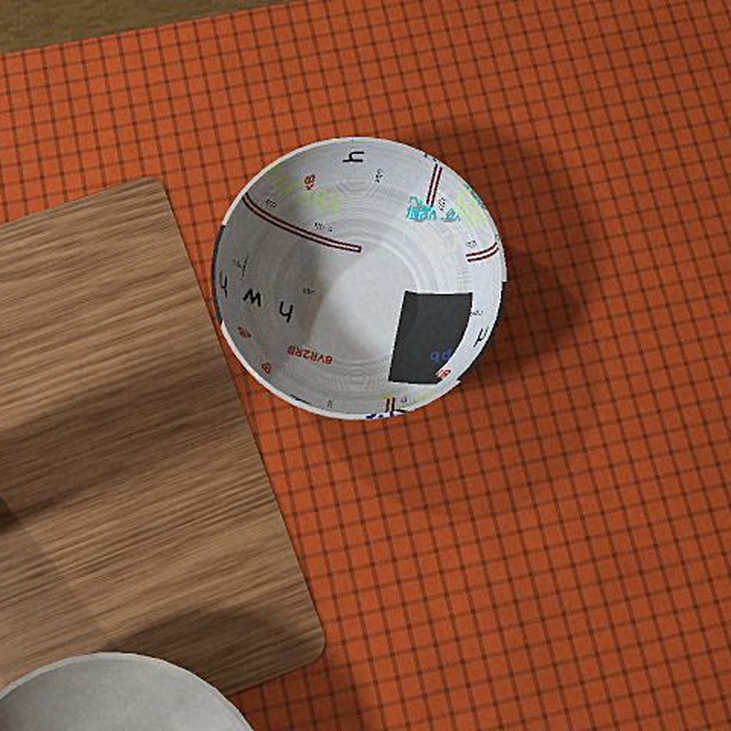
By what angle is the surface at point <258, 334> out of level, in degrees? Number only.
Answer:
43
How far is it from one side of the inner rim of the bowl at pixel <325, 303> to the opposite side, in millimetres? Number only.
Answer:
158
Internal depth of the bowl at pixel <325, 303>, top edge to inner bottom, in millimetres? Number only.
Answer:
50
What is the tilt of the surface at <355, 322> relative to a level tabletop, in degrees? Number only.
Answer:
0
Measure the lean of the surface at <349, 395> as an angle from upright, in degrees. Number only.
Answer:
48
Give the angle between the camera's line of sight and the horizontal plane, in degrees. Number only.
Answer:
77
